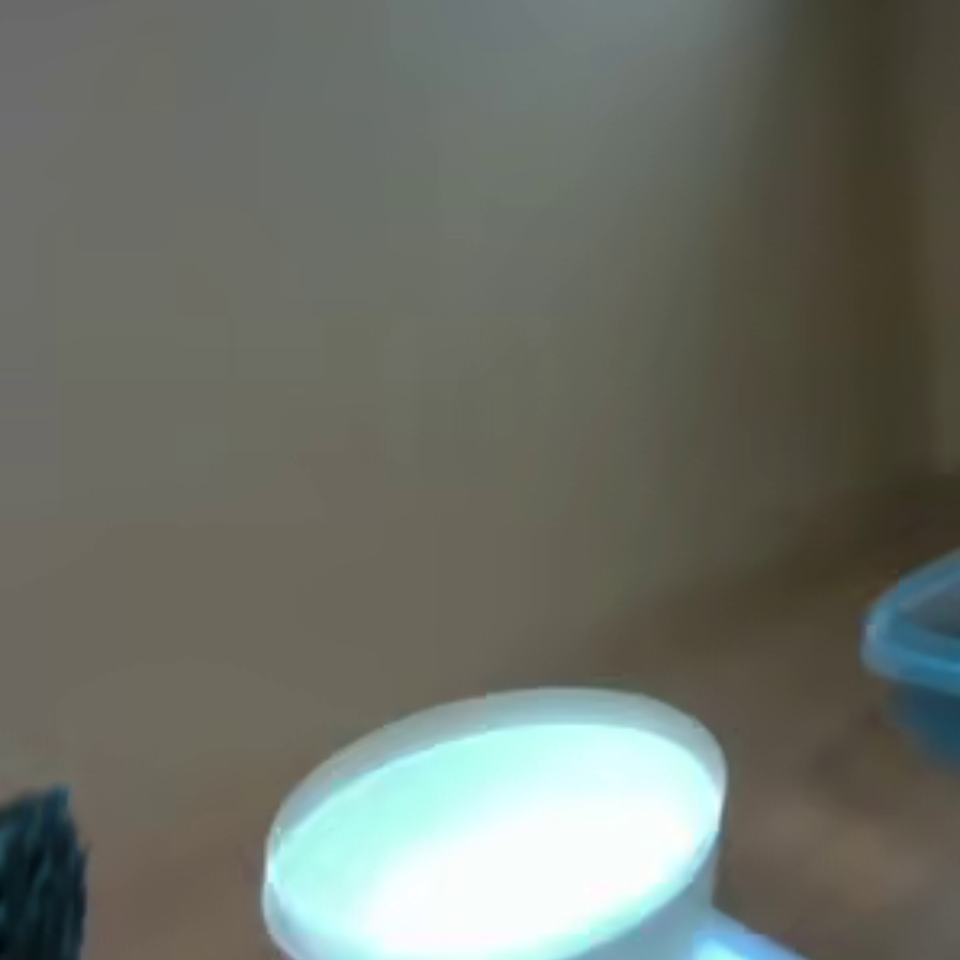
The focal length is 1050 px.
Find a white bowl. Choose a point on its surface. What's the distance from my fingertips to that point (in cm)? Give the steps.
Where the fingertips would meet: pixel (583, 856), depth ≈ 9.5 cm
White bowl: pixel (565, 864), depth ≈ 36.0 cm
Forward = object depth − fingertip depth = 36.0 − 9.5 = 26.5 cm
Right of the fingertips ≈ -0.9 cm
Down from the fingertips ≈ 9.7 cm
Distance = √(forward² + right² + down²) = √(26.5² + (-0.9)² + 9.7²) = 28.2 cm
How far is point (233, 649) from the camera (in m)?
0.659
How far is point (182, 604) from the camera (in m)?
0.636
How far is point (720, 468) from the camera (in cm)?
91.9
